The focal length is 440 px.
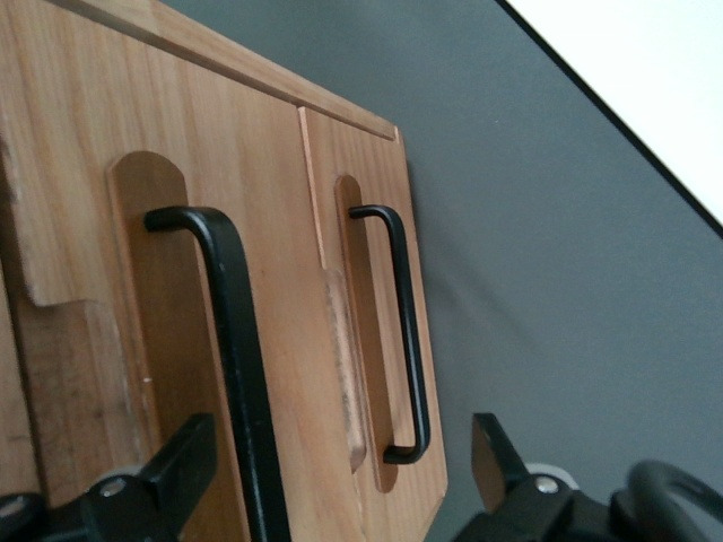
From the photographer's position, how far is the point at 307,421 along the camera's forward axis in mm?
218

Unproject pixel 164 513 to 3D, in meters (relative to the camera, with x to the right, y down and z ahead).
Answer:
(-0.049, 0.059, 0.105)

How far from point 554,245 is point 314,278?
213 mm

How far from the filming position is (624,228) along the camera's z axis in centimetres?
32.9

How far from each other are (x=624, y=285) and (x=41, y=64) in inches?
14.41

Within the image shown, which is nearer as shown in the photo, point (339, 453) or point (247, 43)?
point (339, 453)

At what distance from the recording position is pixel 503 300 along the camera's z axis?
0.374m

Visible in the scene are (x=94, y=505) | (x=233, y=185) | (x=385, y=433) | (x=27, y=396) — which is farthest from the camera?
(x=385, y=433)

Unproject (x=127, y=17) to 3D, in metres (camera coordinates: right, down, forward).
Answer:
(-0.085, -0.090, 0.153)

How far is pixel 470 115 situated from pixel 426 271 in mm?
140

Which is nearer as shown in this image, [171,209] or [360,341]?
[171,209]

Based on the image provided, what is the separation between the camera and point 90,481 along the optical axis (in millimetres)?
122

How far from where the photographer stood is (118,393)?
0.433 feet

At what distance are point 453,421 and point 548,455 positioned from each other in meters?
0.084

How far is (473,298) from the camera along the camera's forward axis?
15.13 inches

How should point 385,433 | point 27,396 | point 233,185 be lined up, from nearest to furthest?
point 27,396
point 233,185
point 385,433

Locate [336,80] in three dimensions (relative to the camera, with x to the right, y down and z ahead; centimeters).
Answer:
(-2.9, -18.3, 41.6)

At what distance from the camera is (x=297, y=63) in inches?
16.97

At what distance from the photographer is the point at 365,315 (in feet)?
0.931

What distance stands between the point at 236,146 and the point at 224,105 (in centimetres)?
1.8

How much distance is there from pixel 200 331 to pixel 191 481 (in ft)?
0.178

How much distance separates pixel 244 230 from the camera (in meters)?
0.194

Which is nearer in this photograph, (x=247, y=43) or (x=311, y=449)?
(x=311, y=449)
